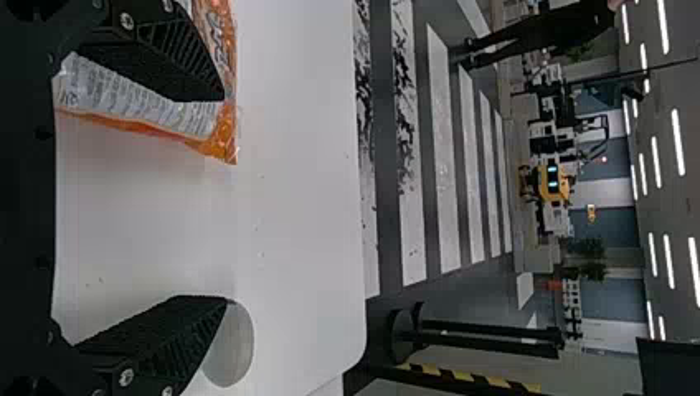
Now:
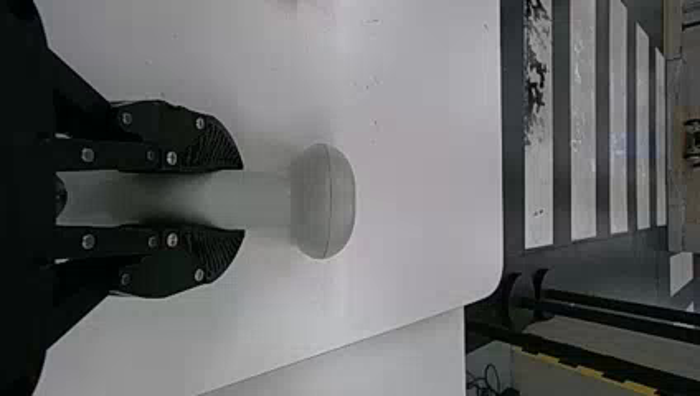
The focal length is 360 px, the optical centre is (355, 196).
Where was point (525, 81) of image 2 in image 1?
[397, 139]
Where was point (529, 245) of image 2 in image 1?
[406, 282]
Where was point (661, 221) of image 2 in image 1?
[508, 249]
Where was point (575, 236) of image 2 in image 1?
[444, 270]
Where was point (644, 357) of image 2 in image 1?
[496, 370]
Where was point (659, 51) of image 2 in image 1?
[497, 112]
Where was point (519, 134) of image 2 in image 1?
[394, 184]
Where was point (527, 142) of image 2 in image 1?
[401, 192]
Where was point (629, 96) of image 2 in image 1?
[479, 148]
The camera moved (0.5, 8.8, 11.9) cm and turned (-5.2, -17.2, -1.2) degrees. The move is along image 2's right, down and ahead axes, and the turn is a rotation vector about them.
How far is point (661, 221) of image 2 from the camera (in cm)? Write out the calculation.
Same point in image 1: (508, 249)
Lens distortion: small
Without the rotation = (508, 249) rotated by (5.2, 17.2, 1.2) degrees = (656, 228)
Disparity in y = 228 - 221 = 7 px, too small to triangulate
Estimated depth ~ 446.2 cm
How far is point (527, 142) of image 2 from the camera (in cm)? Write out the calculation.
Same point in image 1: (401, 192)
Lens distortion: small
Without the rotation = (401, 192) rotated by (5.2, 17.2, 1.2) degrees = (520, 159)
Disparity in y = 159 - 142 = 17 px
Pixels from centre = 159 - 196 = -37 px
Depth = (focal length * move down - pixels from centre * move ahead) / disparity = (360 * 8.8 - (-37) * 11.9) / 17 = (3168 - (-440.3)) / 17 = 3608.3 / 17 = 212.3 cm
